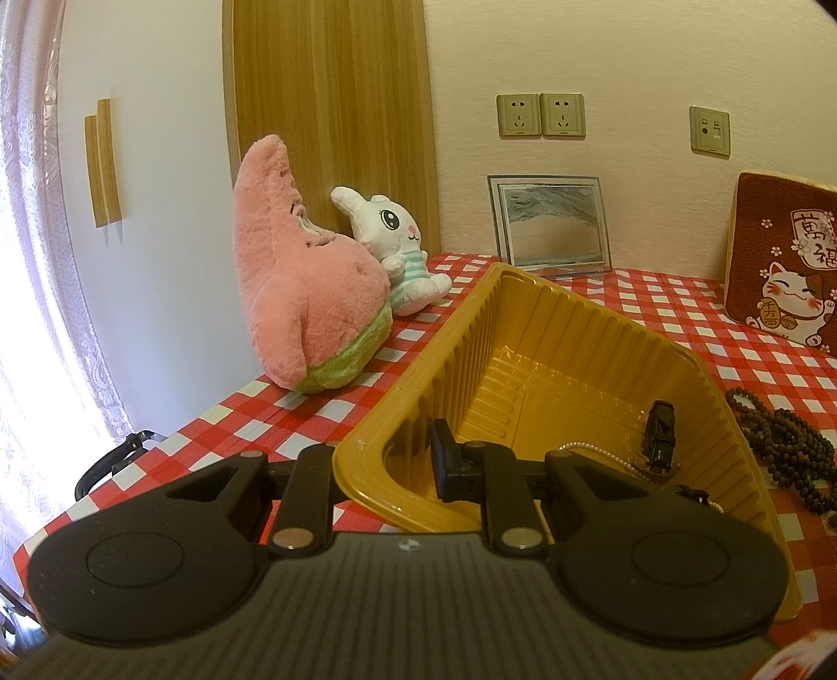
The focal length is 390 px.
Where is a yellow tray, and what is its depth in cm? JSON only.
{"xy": [570, 340], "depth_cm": 31.2}
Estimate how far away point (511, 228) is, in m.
0.60
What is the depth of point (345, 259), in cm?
34.1
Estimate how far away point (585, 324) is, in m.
0.30
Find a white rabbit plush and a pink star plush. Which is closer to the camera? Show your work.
White rabbit plush: at (398, 246), depth ≈ 48.5 cm
Pink star plush: at (309, 283), depth ≈ 31.3 cm
Depths: 31.3 < 48.5
Closer to the camera: pink star plush
